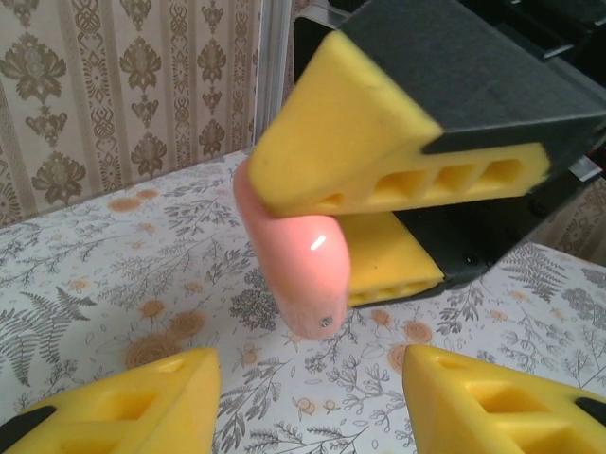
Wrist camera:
How far back from point (531, 385) is point (317, 320) along the optical axis? Round it. Say it as you would aloud.
two centimetres
is point (584, 297) nearer to camera compared to point (369, 288)
no
I'd like to know the distance between point (584, 297) and point (239, 74). Round it. Say it as you would aloud.
sixty-six centimetres
Are the camera and point (271, 403) separated by more than 10 centimetres?
yes
is point (239, 74) further away than 90 centimetres from cam
no
